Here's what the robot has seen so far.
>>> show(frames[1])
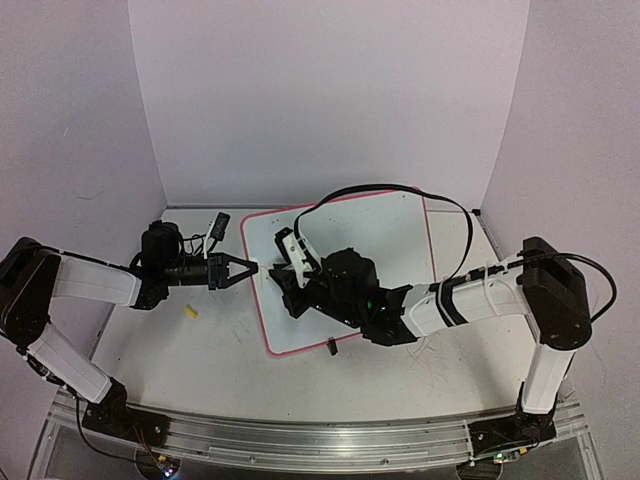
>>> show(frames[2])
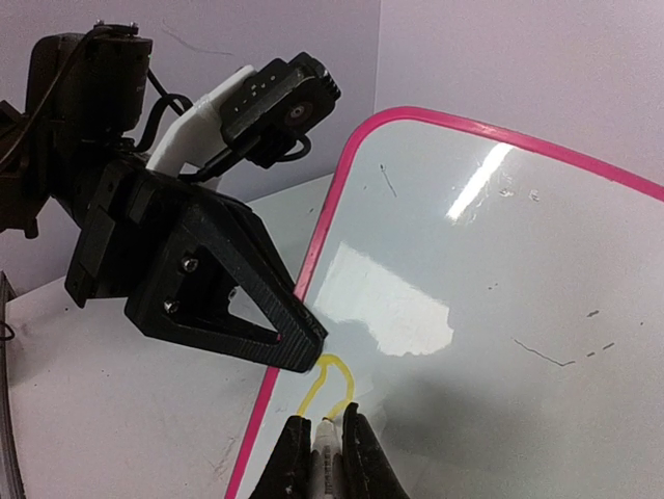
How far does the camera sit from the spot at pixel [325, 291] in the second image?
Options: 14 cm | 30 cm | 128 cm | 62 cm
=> 14 cm
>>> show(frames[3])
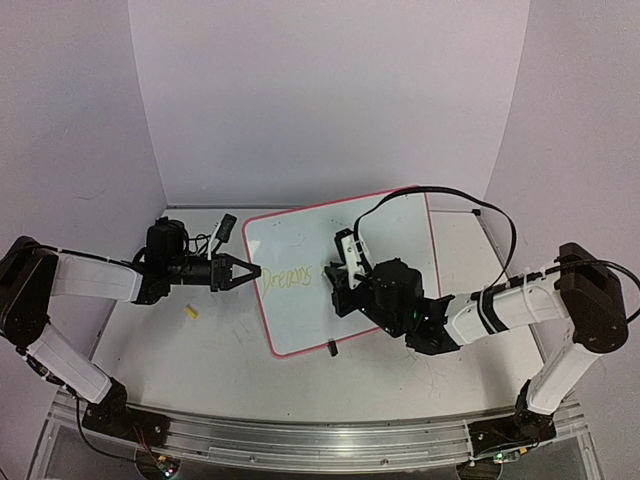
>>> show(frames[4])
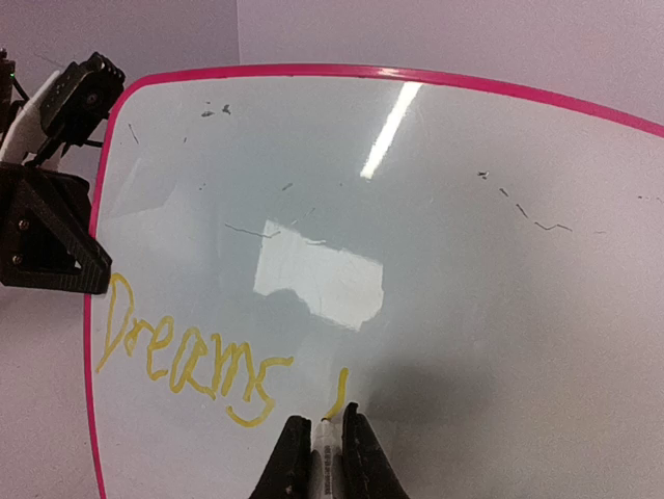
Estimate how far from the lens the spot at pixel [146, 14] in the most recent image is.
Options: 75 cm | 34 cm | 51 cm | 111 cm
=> 51 cm
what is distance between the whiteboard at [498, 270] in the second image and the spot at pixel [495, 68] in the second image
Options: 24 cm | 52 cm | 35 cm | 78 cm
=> 52 cm
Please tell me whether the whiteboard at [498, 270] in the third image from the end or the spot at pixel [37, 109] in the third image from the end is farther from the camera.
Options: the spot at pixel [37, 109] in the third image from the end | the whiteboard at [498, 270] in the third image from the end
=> the spot at pixel [37, 109] in the third image from the end
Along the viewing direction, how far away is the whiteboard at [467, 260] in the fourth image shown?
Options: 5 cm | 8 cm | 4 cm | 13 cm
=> 13 cm
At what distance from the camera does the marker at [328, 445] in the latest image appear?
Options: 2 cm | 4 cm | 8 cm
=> 8 cm
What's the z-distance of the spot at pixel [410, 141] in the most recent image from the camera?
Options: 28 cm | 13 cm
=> 13 cm
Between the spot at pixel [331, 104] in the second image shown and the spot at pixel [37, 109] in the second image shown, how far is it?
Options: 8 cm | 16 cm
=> 16 cm
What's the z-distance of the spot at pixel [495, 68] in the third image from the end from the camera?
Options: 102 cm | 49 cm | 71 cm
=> 49 cm
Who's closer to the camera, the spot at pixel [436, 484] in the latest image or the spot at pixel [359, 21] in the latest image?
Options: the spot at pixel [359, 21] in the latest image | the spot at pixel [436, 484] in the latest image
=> the spot at pixel [436, 484] in the latest image
